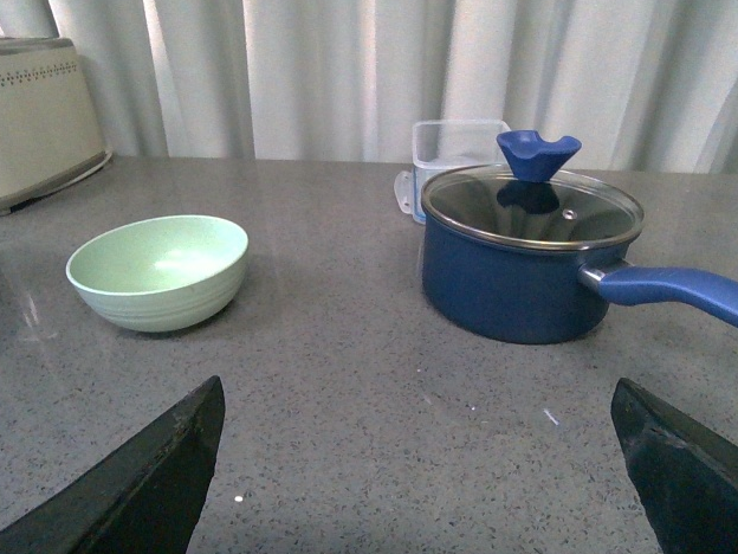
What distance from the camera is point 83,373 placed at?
33.6 centimetres

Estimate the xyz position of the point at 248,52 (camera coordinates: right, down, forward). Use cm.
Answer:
(-18.0, -33.6, 70.8)

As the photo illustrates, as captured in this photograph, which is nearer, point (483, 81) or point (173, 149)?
point (483, 81)

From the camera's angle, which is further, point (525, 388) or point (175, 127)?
point (175, 127)

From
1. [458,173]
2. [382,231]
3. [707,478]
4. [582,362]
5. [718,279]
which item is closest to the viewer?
[707,478]

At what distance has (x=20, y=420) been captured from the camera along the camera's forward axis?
298 mm

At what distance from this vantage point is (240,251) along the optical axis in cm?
37.0

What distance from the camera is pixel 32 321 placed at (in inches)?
15.45

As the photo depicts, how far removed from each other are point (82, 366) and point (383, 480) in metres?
0.24

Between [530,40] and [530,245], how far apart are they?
508 millimetres

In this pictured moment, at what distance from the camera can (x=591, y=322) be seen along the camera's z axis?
363 mm

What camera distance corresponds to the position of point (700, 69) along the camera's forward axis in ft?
2.25

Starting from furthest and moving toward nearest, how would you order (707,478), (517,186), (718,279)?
1. (517,186)
2. (718,279)
3. (707,478)

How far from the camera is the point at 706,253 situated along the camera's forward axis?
0.50 metres

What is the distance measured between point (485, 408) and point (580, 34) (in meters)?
0.59

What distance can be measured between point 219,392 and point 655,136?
866 millimetres

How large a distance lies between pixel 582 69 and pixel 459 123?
0.19 metres

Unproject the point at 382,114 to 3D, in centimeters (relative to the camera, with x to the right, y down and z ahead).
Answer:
(2.1, -25.5, 74.1)

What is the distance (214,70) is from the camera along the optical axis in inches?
29.20

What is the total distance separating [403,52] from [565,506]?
0.64m

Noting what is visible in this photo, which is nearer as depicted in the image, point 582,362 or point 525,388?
point 525,388

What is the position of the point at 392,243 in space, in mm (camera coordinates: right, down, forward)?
(25, -37, 521)

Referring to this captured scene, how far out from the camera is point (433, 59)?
2.330ft
